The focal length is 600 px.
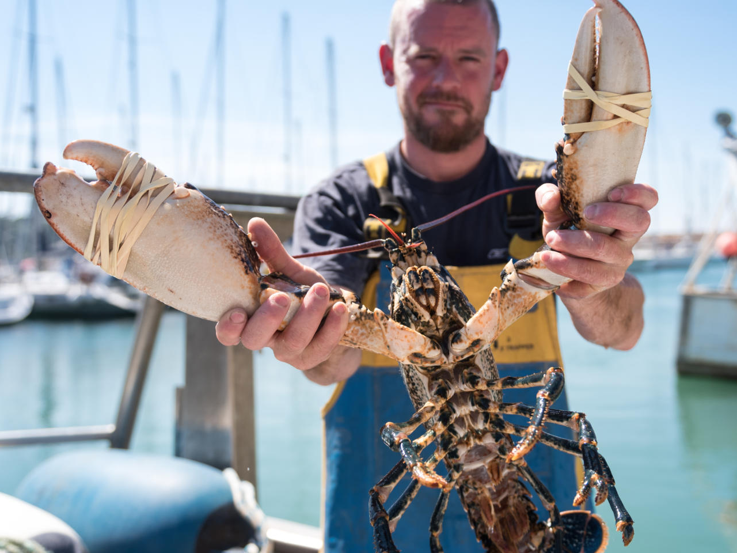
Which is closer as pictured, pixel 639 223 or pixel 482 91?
pixel 639 223

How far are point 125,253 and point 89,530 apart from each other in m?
1.77

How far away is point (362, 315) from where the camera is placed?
5.89 feet

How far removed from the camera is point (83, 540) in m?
2.72

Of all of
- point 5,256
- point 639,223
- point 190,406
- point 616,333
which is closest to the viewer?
point 639,223

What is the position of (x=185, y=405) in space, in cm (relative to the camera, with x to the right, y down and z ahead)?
(-100, 71, 341)

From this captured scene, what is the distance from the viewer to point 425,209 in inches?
101

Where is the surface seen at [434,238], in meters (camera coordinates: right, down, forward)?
(0.29, -0.16, 2.58)

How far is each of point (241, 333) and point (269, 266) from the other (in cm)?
26

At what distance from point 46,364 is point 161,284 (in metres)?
25.5

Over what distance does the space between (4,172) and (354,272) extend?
59.0 inches

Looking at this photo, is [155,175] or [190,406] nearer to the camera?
[155,175]

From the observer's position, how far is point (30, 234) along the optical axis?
46064 mm

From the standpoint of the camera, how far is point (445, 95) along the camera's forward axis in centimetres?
244

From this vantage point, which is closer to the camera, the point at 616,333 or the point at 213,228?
the point at 213,228

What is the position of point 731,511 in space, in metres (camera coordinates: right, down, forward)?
(5.87, 3.79, 9.36)

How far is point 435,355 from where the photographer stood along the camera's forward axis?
187cm

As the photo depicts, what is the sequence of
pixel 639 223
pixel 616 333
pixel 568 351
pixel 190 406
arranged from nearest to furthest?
1. pixel 639 223
2. pixel 616 333
3. pixel 190 406
4. pixel 568 351

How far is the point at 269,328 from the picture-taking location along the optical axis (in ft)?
5.36

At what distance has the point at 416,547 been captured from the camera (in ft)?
7.88

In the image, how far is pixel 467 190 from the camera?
2598 mm

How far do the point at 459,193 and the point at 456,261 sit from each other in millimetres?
292

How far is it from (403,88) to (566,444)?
156 cm
